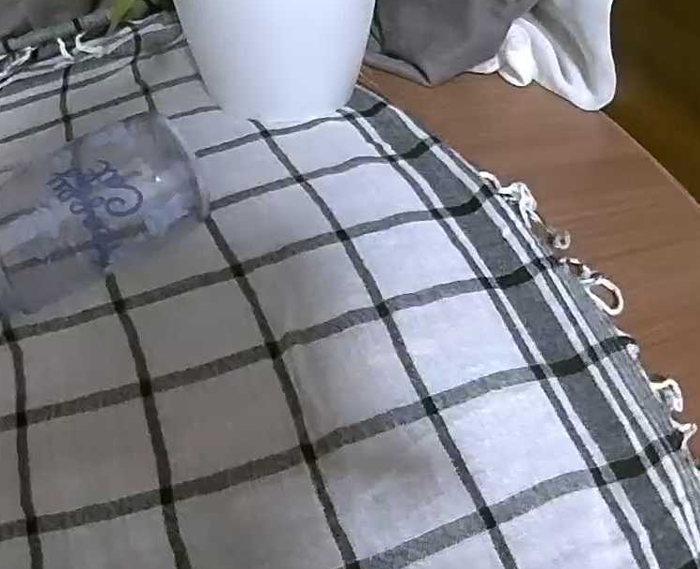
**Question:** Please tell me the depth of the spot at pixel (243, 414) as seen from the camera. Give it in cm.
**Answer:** 23.1 cm.

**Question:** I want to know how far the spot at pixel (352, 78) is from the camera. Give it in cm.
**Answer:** 38.6 cm.

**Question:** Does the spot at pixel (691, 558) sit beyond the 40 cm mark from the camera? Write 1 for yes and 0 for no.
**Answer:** 0

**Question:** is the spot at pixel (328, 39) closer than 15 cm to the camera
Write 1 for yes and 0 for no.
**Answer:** 0

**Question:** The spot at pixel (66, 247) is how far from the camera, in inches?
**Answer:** 9.1 in.

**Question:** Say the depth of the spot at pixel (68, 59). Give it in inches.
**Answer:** 17.0 in.

